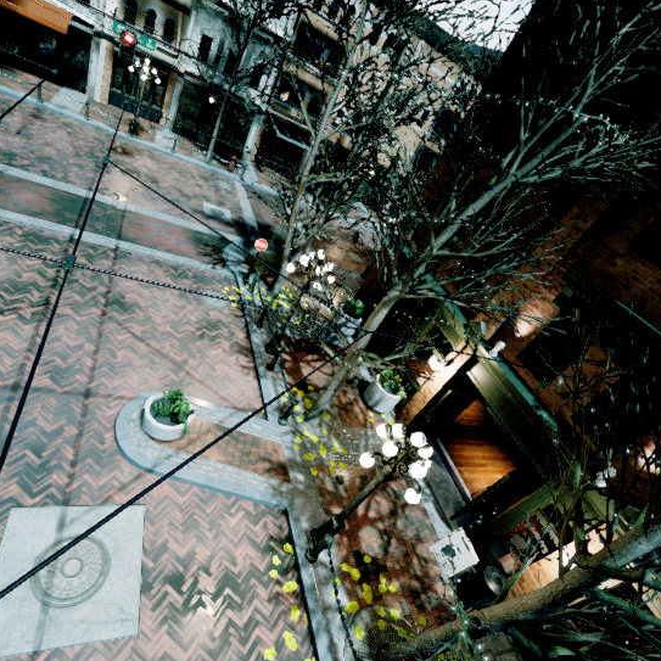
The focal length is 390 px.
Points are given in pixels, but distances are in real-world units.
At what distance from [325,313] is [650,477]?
1210 cm

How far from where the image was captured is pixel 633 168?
8041 mm

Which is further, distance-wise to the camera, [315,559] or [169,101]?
[169,101]

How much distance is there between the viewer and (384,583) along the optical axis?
7971 mm

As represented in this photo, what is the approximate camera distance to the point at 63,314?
9556 mm

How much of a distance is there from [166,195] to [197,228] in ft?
8.96

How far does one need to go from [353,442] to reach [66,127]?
19.8 metres

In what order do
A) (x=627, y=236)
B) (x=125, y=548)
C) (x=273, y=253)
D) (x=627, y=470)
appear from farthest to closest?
1. (x=273, y=253)
2. (x=627, y=236)
3. (x=627, y=470)
4. (x=125, y=548)

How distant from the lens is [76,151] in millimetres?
16741

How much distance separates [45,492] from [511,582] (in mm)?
7826

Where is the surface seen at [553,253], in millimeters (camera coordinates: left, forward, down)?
(-4893, 9033, -1669)

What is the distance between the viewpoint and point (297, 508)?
837cm

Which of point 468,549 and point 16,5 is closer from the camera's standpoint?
point 468,549

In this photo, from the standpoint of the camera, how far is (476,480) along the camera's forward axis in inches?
475

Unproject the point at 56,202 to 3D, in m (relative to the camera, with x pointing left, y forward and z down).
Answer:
(9.51, 13.12, -4.39)

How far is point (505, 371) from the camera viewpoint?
30.8 feet

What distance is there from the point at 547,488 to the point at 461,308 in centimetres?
489

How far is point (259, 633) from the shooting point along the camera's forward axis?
20.8 feet

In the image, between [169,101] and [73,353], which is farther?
[169,101]

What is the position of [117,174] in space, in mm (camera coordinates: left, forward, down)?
(9412, 16884, -6807)

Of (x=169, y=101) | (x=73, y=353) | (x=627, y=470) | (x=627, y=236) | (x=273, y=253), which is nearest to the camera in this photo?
(x=627, y=470)

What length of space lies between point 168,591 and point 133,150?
67.6 ft

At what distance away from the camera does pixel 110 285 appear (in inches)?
441
